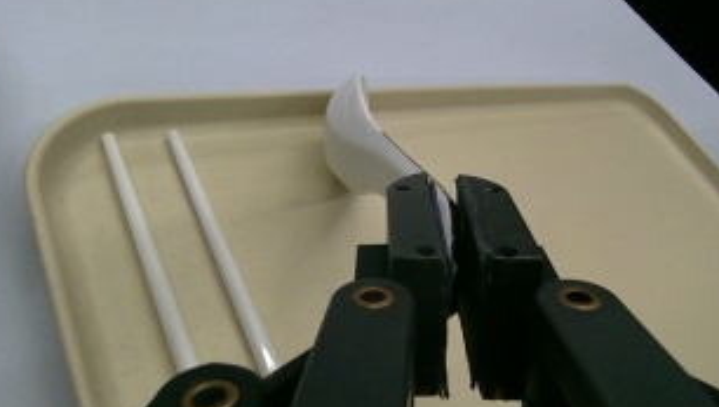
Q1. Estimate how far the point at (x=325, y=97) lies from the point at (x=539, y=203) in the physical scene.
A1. Around 0.114 m.

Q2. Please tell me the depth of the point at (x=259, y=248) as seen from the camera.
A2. Depth: 0.165 m.

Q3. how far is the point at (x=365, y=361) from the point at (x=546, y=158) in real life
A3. That's roughly 0.235 m.

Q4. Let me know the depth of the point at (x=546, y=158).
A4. Depth: 0.268 m.

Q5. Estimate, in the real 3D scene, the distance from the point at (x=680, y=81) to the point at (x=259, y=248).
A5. Just about 0.442 m.

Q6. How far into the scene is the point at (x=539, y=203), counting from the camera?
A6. Maybe 0.242 m.

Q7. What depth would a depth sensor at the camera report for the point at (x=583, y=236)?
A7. The point at (x=583, y=236) sits about 0.242 m away.

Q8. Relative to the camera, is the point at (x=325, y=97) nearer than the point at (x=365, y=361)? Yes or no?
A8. no

